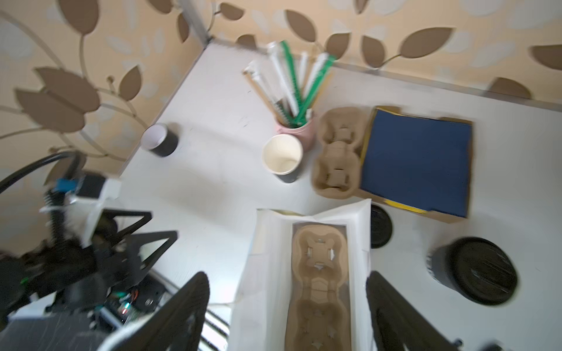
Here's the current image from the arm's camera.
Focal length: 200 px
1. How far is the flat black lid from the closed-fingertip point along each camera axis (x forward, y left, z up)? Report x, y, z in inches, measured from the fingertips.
(13.0, -7.8, -2.4)
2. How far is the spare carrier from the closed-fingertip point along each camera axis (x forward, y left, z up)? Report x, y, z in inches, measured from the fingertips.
(14.0, -4.4, 3.3)
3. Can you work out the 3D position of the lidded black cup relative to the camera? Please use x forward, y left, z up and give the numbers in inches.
(11.3, -10.6, -5.4)
